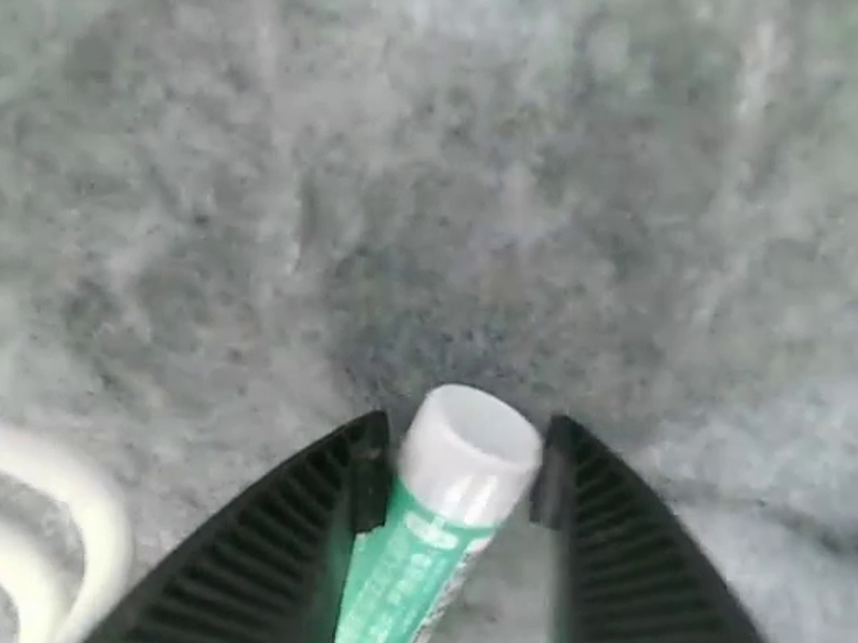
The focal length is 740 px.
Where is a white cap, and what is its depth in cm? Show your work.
Pixel: (454, 490)
Endpoints: (409, 427), (528, 486)
Apparent size = √((528 - 409)² + (486 - 427)²) = 133 px
Physical size ≈ 2.2 cm
Depth = focal length · physical size / apparent size = 740 · 2.2 / 133 = 12.2 cm
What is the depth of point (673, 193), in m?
0.113
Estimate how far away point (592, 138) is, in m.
0.110
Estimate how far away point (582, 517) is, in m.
0.107
